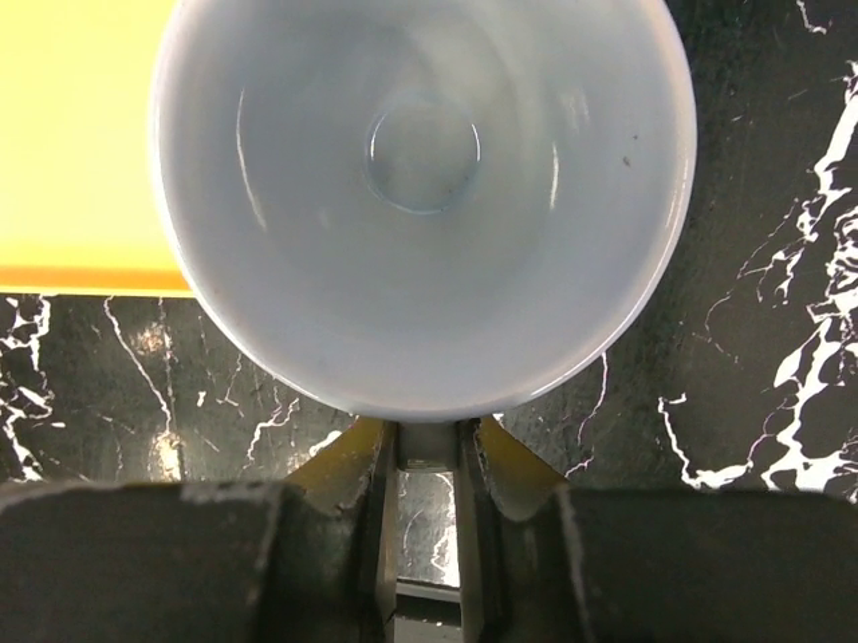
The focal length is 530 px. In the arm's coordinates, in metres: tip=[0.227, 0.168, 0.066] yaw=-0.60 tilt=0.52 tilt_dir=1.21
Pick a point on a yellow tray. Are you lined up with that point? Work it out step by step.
Yellow tray: pixel (82, 233)
Going straight down, the gripper lands at: (428, 395)
Offset right in the picture ≈ -0.142 m
Offset up in the picture ≈ 0.034 m
Picture right, in the arm's axes = (cos(yaw), sin(yaw)) = (cos(-0.60), sin(-0.60)) = (0.825, -0.565)
Picture up, in the arm's axes = (-sin(yaw), cos(yaw)) = (0.565, 0.825)
Move = offset right × picture right + offset up × picture up = -0.142 × (0.825, -0.565) + 0.034 × (0.565, 0.825) = (-0.098, 0.108) m
Target = tip + move = (0.227, 0.168) + (-0.098, 0.108) = (0.129, 0.276) m
Length of the move = √((-0.098)² + 0.108²) = 0.146 m
Lined up (within 0.02 m)? 0.146 ≥ 0.02, so no
